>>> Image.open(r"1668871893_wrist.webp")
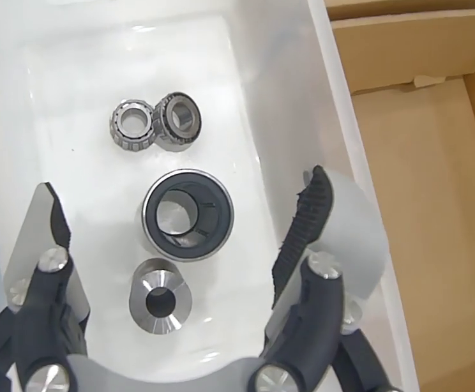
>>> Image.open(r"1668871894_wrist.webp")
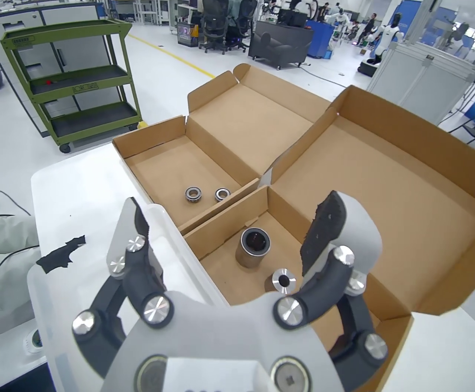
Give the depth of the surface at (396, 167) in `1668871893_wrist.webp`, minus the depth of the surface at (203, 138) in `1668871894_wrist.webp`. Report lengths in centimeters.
-22.0 centimeters.
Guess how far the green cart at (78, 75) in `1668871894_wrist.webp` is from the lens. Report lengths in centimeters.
113.8 centimeters.
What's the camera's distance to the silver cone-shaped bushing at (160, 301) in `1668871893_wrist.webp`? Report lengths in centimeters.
17.8 centimeters.
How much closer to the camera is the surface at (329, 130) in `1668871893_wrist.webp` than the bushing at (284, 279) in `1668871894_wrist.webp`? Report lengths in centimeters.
10.3 centimeters.
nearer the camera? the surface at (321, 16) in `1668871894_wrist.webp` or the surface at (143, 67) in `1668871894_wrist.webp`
The surface at (143, 67) in `1668871894_wrist.webp`.
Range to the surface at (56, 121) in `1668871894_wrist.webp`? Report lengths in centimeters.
124.2 centimeters.
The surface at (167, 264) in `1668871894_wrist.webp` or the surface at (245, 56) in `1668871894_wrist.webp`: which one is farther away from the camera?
The surface at (245, 56) in `1668871894_wrist.webp`.
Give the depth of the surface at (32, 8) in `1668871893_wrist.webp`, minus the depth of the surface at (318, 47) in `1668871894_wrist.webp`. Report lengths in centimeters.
-247.4 centimeters.
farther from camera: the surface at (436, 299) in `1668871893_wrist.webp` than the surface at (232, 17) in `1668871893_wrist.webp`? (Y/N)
Y.
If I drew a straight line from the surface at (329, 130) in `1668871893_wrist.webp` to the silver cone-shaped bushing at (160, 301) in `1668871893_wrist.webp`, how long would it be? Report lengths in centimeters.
13.7 centimeters.
